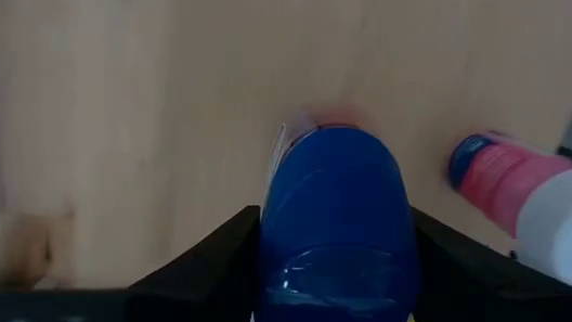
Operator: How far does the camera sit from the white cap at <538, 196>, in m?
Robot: Approx. 0.123 m
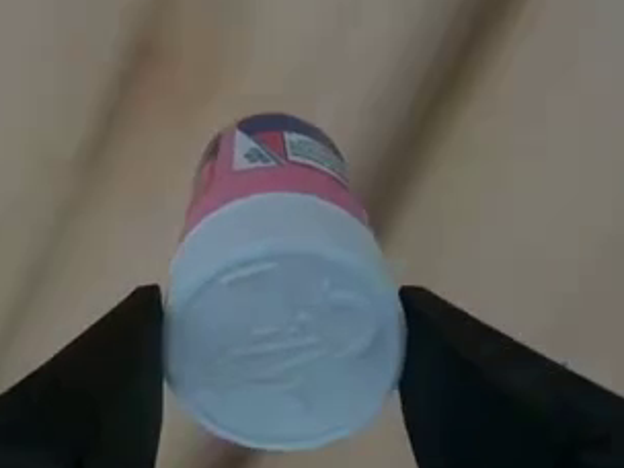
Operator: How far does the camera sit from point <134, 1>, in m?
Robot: Approx. 0.249 m
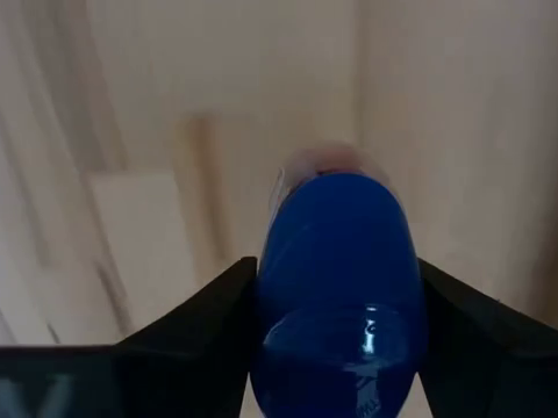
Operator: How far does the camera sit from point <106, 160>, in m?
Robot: Approx. 0.188 m
